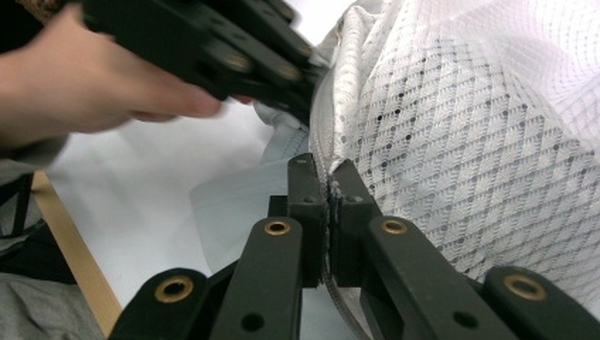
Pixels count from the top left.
depth from camera for the point at (307, 99)
Answer in a sentence.
Answer:
Its depth is about 0.132 m.
Tell which is farther away: the point at (45, 149) or the point at (85, 316). Tell me briefly.
Answer:
The point at (85, 316), I'd say.
Depth to the point at (99, 78), please. Answer in a sentence.
Answer:
The point at (99, 78) sits about 0.147 m away.
In this picture, how far from the camera is the point at (173, 140)? Answer in a sentence.
Answer:
That's 0.309 m.
Tell me how far into the scene the point at (143, 235) sits, measured from the camera. Tell me briefly.
Answer:
Maybe 0.262 m.
Estimate the camera's range to the point at (289, 247). Answer in a sentence.
Answer:
I'd say 0.065 m.
what is distance between the point at (45, 149) and the point at (143, 235)
Tell me briefly.
Answer:
Roughly 0.097 m.
